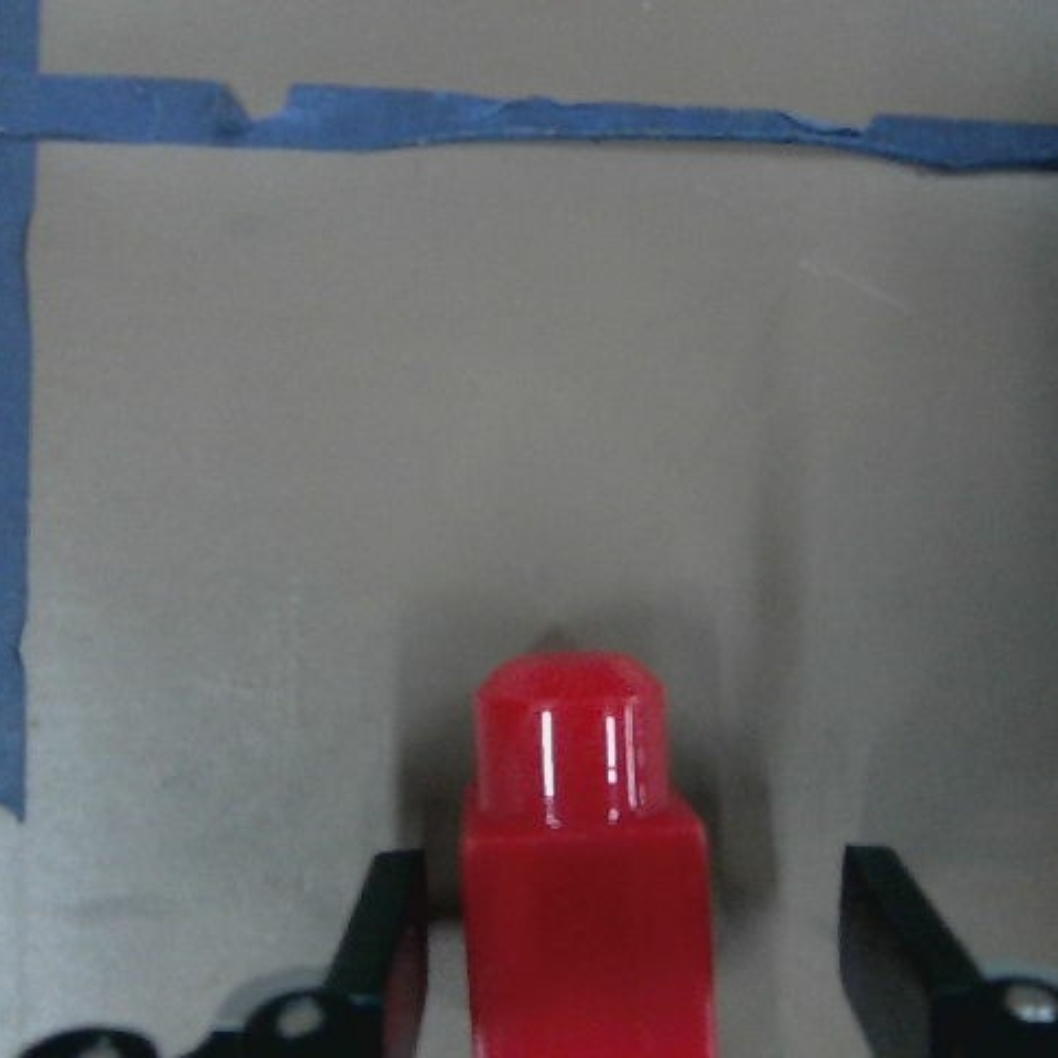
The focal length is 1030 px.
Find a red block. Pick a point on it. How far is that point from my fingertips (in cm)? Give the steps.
Where the fingertips would meet: pixel (630, 898), depth: about 16.0 cm
Red block: pixel (587, 913), depth: about 12.9 cm
Ahead = object depth - fingertip depth = 12.9 - 16.0 = -3.1 cm
Right of the fingertips: about -0.8 cm
Down from the fingertips: about -0.9 cm
Total distance = sqrt(ahead^2 + right^2 + down^2) = sqrt((-3.1)^2 + (-0.8)^2 + (-0.9)^2) = 3.3 cm
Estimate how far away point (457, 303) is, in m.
0.16
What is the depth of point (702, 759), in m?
0.16
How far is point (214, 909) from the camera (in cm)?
15.7
